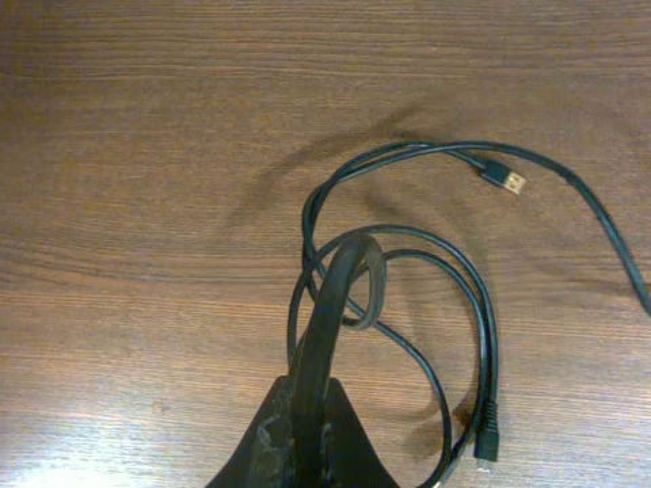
> Can you tell how far pixel <274, 351> is from the camera? Answer in millimeters.
Approximately 330 mm.
> Find the distance between pixel <84, 256> and the camera. Answer in millimeters.
Approximately 347 mm.
> Would you say pixel <33, 197> lies more than 700 mm from where the camera is? Write 1 for yes and 0 for no.
0
